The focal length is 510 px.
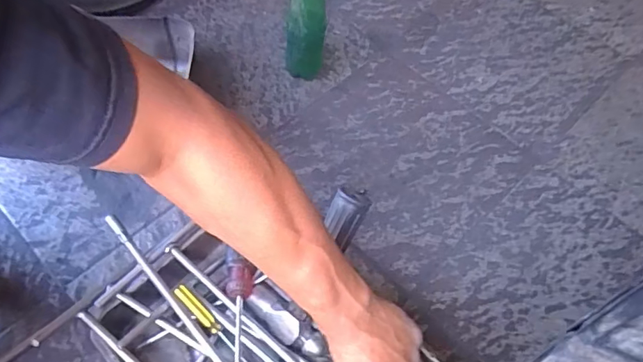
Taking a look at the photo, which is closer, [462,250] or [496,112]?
[462,250]

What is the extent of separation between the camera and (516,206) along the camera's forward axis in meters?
0.704

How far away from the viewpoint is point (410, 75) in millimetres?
816

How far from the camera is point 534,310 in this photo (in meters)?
0.626

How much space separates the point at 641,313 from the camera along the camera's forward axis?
11.24 inches

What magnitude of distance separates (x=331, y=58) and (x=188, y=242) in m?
0.402

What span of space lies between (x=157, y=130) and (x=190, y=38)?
1.409ft

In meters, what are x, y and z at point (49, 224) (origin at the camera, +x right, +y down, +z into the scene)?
(-0.349, 0.056, 0.640)

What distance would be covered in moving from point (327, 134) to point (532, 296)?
0.352m

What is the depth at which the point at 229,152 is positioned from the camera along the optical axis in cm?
35.6

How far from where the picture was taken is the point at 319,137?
0.746 meters

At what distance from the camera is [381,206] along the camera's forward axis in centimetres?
68.9

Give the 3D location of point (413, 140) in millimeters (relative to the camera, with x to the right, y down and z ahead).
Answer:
(135, -59, 751)

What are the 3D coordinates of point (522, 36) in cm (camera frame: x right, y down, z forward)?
(34.3, -24.6, 88.4)

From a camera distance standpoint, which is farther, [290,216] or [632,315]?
[290,216]

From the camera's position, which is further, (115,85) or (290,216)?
(290,216)

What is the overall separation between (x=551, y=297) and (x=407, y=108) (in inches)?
13.20

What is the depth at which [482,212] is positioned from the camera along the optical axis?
695mm

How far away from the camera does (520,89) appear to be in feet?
2.674

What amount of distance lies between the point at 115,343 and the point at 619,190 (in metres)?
0.687

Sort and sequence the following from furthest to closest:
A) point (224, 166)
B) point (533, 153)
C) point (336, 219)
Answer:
point (533, 153)
point (336, 219)
point (224, 166)

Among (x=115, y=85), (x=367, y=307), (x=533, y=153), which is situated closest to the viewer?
(x=115, y=85)

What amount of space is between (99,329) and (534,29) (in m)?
0.819
